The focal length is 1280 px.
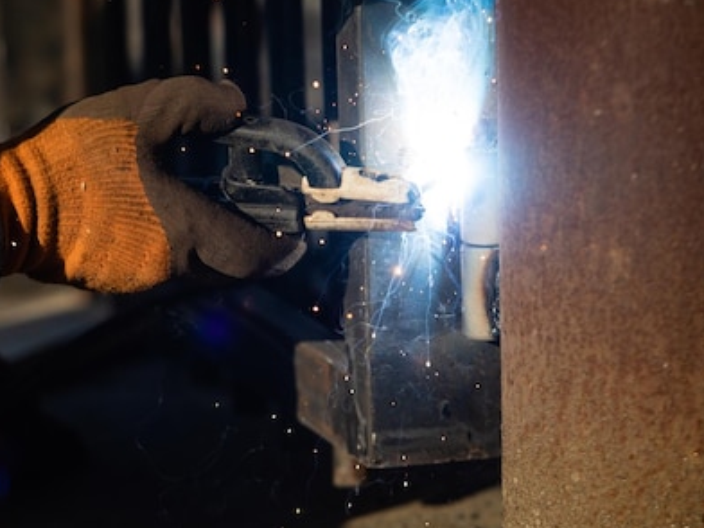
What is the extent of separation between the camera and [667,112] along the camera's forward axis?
1481mm

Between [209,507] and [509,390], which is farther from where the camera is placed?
[209,507]

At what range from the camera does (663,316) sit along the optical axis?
1522 millimetres

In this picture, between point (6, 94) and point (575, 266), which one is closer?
point (575, 266)

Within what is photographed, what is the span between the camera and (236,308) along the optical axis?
3040mm

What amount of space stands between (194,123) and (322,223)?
262 mm

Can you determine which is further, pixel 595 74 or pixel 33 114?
pixel 33 114

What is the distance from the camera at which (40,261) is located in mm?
2081

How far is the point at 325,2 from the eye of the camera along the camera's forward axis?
8.11 ft

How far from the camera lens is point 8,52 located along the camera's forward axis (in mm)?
5574

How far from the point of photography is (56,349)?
3335 mm

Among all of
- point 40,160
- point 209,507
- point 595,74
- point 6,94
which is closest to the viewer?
point 595,74

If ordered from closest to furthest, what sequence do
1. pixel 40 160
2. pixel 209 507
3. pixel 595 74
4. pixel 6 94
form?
1. pixel 595 74
2. pixel 40 160
3. pixel 209 507
4. pixel 6 94

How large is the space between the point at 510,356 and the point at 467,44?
682mm

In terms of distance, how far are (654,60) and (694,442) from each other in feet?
1.49

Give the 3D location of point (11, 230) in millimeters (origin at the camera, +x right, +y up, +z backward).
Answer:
(-529, 52, -1991)

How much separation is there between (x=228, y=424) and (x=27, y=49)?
2.70 meters

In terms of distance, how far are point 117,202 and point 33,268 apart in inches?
7.4

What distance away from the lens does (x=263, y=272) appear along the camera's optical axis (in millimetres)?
2144

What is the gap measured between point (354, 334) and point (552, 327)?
79cm

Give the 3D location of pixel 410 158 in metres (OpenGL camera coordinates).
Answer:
(0.10, 0.18, -2.20)

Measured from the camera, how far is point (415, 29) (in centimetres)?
220

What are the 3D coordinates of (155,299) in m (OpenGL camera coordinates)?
(-0.52, -0.09, -3.41)
